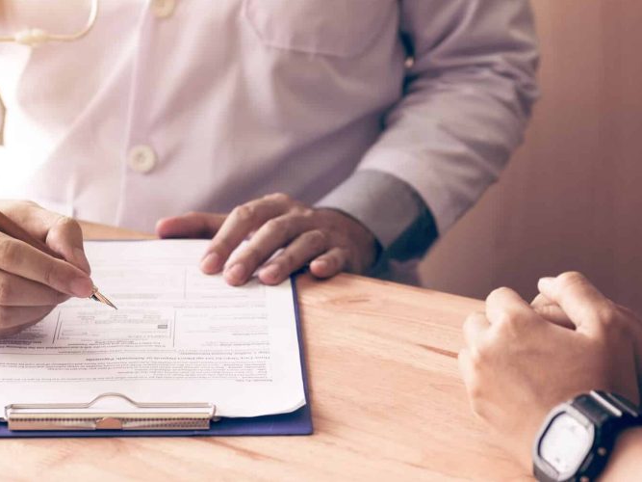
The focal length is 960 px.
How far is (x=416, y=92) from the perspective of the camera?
4.49 feet

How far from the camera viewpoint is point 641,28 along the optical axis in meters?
1.48

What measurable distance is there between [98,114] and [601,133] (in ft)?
2.68

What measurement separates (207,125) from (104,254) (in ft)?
1.05

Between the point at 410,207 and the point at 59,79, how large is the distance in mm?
488

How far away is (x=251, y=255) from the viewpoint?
37.4 inches

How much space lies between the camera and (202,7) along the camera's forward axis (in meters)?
1.19

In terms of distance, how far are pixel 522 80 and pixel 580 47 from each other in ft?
0.83

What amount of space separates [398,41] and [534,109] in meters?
0.38

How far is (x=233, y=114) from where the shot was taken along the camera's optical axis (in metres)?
1.25

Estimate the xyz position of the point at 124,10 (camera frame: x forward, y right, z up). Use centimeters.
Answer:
(120, -25, 29)

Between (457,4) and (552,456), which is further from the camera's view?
(457,4)

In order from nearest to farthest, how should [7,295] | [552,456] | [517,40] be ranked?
[552,456]
[7,295]
[517,40]

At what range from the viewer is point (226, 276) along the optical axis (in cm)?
93

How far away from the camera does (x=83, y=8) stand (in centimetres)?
120

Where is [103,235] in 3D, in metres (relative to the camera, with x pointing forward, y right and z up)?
(1.06, -0.24, 0.01)

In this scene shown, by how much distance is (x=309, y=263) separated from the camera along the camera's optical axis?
3.24 feet

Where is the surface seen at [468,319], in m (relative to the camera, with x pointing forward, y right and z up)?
(0.75, 0.11, -0.06)

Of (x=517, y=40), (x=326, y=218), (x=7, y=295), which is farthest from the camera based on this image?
(x=517, y=40)

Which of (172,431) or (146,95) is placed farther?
(146,95)

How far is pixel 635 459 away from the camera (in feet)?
2.04

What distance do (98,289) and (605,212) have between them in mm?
1013

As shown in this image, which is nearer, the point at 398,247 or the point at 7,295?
the point at 7,295
